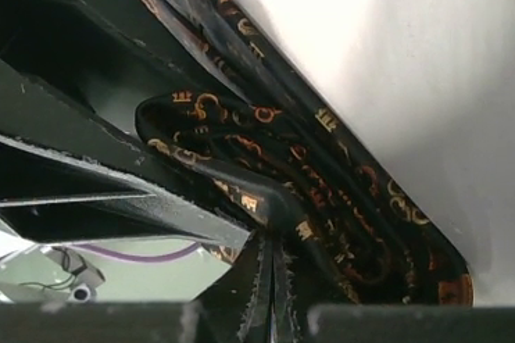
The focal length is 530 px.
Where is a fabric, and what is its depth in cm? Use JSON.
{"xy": [268, 143], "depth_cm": 14.7}
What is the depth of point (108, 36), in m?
0.150
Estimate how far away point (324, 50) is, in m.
0.132
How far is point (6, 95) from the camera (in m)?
0.122
